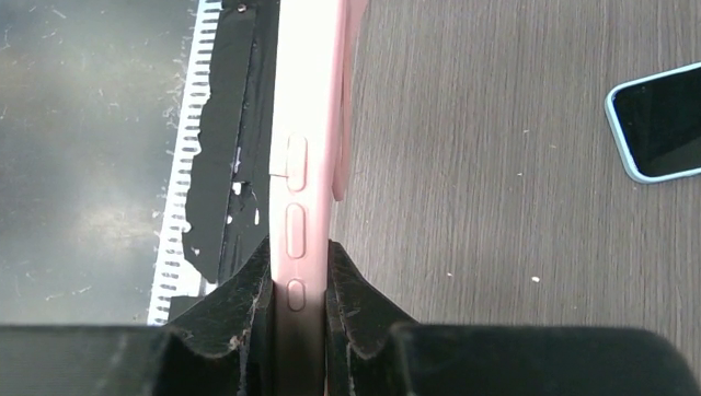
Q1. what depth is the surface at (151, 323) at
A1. 429 millimetres, roughly.

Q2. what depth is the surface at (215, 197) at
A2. 432 millimetres, roughly.

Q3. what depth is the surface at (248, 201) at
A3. 427 millimetres, roughly.

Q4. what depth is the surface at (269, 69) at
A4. 441 millimetres, roughly.

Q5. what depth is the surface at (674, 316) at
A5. 344 millimetres, roughly.

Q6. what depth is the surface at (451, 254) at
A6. 383 millimetres, roughly.

